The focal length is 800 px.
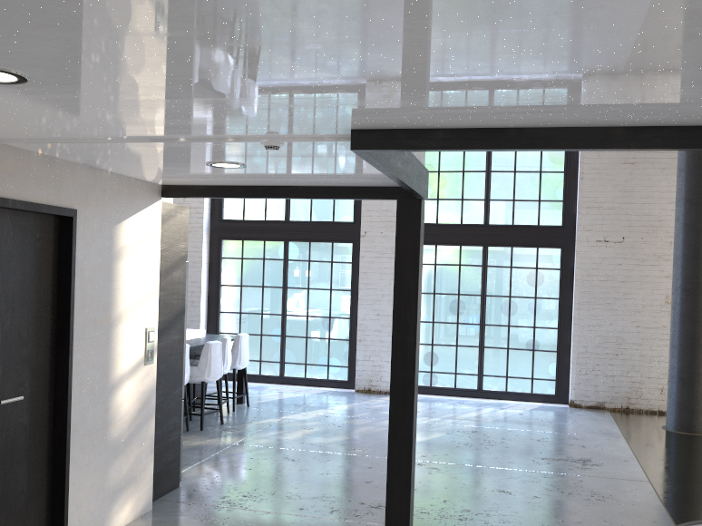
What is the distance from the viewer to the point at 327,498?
19.9 ft

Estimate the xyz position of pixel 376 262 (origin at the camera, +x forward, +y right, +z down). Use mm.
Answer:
(11721, 374, -5)

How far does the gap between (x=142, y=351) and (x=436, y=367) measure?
7011mm

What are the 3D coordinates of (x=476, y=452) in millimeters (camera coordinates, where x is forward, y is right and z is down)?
(7922, 1241, 1870)

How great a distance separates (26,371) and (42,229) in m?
0.77

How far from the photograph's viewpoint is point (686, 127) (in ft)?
9.78

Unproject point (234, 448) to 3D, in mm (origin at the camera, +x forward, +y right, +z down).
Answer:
(7649, -1120, 1783)

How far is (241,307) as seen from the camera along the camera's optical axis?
493 inches

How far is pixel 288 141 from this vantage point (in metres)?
3.52

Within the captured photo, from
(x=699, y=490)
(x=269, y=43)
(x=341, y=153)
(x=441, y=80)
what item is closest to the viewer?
(x=269, y=43)

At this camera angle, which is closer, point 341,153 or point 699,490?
point 341,153

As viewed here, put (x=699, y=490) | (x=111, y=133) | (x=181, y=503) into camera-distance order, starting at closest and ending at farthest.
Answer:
(x=111, y=133) → (x=181, y=503) → (x=699, y=490)

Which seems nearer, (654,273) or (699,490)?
(699,490)

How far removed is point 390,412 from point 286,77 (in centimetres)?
308

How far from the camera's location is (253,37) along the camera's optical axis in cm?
204

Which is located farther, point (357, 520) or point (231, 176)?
point (357, 520)

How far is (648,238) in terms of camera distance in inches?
429

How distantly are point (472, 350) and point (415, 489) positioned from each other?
215 inches

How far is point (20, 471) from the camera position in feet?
13.8

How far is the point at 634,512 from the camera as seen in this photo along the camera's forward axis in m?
6.01

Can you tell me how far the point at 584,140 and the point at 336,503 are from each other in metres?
3.77

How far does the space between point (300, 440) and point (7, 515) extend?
14.0 ft

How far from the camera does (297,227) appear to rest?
40.3 feet
